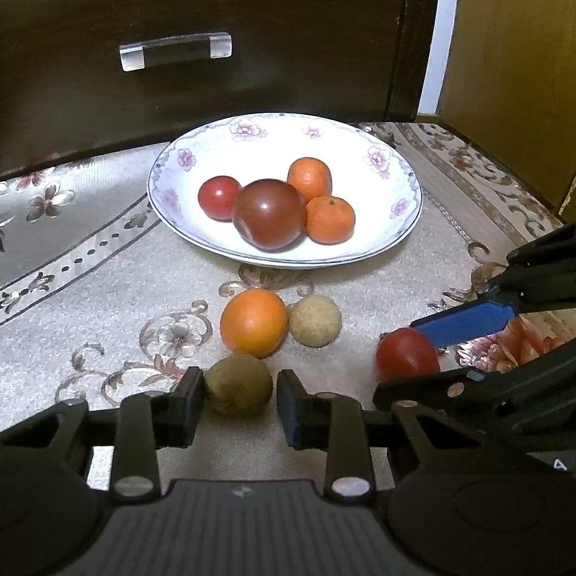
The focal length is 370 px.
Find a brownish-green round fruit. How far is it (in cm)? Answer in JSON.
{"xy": [238, 384], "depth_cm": 14.6}
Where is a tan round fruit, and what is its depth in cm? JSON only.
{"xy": [314, 319], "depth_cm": 17.3}
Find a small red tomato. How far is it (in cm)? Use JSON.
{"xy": [218, 196], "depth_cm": 22.2}
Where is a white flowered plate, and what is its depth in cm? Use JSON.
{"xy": [387, 240], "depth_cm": 19.4}
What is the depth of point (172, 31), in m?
0.244
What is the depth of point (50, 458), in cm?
6.2
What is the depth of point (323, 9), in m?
0.255
